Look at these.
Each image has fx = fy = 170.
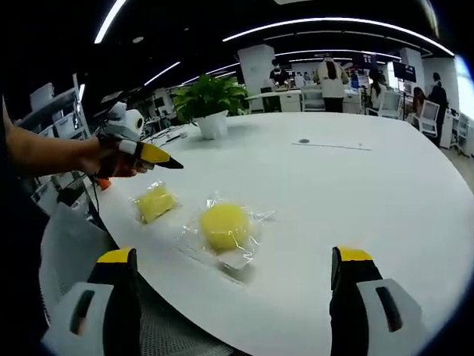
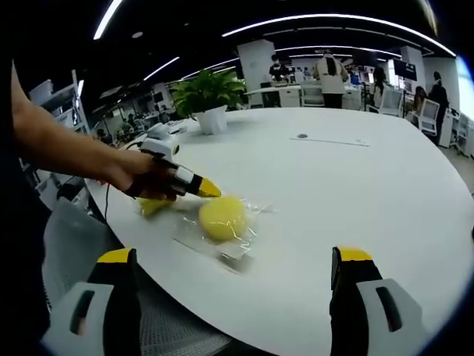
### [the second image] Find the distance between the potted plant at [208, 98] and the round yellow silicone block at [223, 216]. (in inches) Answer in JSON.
{"value_in": 24.4}

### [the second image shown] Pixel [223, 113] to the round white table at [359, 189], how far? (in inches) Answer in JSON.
{"value_in": 27.3}

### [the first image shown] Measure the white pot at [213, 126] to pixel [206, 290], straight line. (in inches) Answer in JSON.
{"value_in": 28.0}

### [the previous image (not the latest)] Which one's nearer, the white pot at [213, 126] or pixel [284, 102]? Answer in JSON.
{"value": "white pot at [213, 126]"}

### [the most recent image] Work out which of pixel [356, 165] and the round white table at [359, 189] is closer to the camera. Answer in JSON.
{"value": "round white table at [359, 189]"}

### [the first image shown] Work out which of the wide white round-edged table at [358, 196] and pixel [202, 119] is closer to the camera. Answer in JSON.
{"value": "wide white round-edged table at [358, 196]"}

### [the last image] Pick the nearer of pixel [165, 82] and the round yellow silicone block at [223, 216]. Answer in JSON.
{"value": "round yellow silicone block at [223, 216]"}

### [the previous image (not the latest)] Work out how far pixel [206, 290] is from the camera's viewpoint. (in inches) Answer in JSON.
{"value_in": 7.5}

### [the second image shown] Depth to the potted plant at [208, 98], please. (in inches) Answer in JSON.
{"value_in": 27.2}

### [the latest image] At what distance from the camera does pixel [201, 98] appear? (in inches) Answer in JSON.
{"value_in": 27.3}

